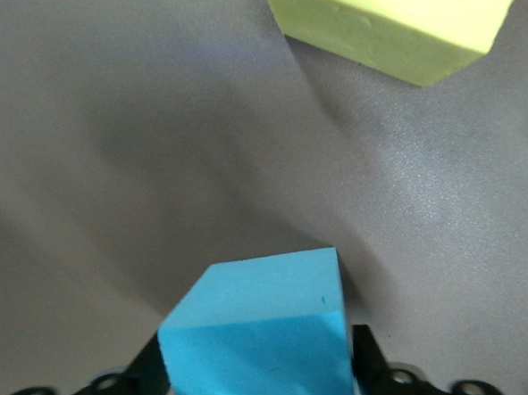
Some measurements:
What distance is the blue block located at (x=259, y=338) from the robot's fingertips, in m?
approx. 0.07 metres

